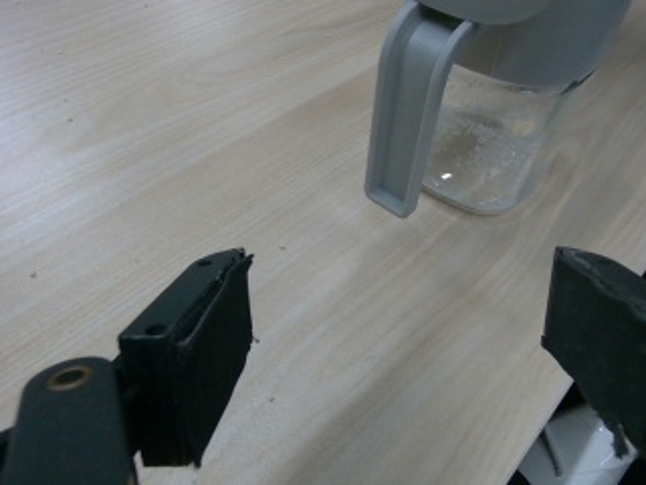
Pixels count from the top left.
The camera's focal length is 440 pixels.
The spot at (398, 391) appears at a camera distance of 15.3 cm.
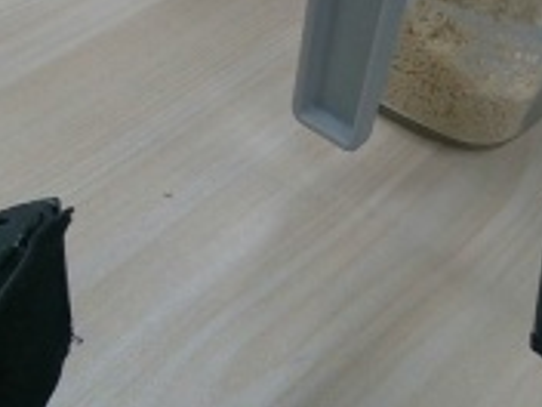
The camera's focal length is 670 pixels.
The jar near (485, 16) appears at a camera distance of 17.1 cm.
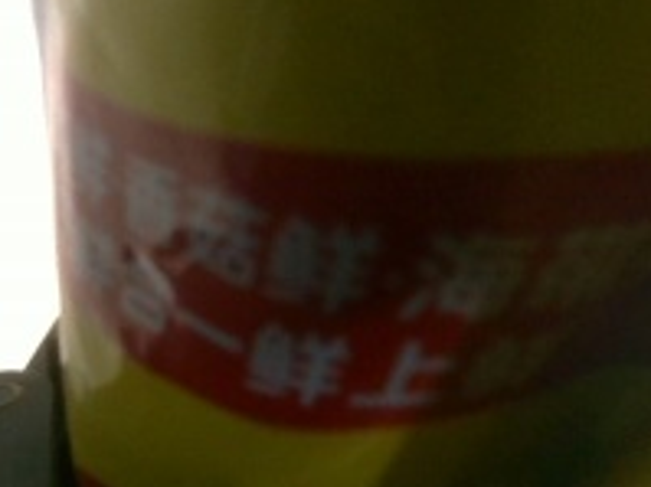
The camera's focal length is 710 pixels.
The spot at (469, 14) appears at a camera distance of 4.4 cm.
